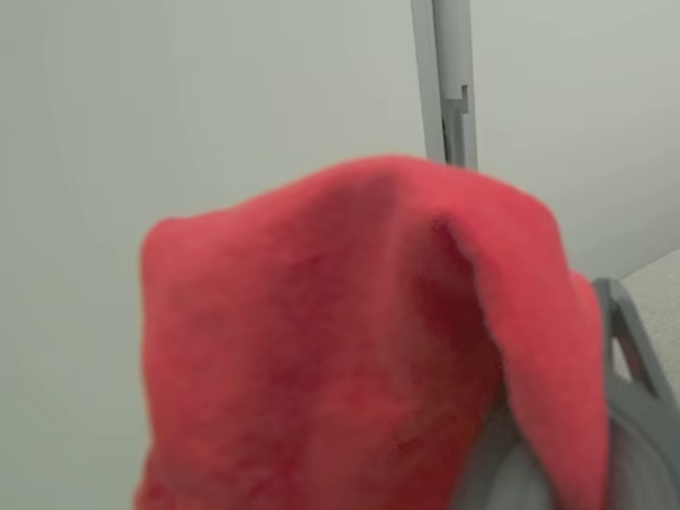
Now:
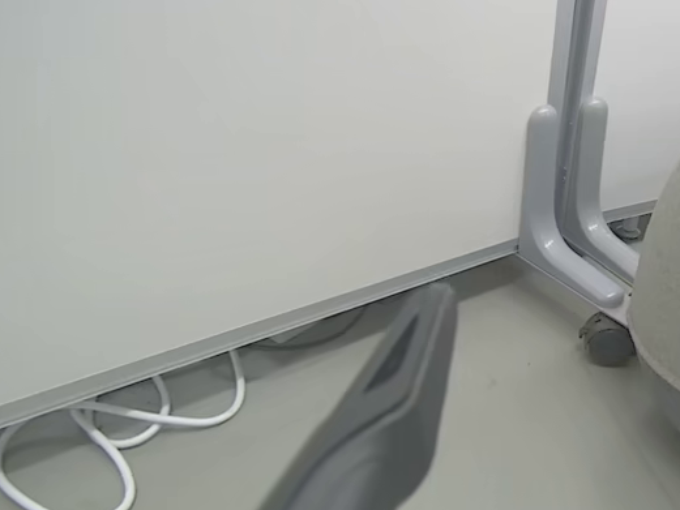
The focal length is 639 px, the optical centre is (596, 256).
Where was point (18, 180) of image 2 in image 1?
[0, 491]
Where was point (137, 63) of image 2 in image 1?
[81, 380]
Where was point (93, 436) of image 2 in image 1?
out of view
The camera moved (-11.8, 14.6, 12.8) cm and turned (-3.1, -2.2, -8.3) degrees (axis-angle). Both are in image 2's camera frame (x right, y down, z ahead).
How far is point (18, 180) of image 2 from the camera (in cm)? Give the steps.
Same point in image 1: (0, 491)
Lens distortion: too large to triangulate
Depth ≈ 40.8 cm
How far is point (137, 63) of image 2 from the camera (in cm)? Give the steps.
Same point in image 1: (81, 380)
Lens distortion: too large to triangulate
Depth ≈ 42.6 cm
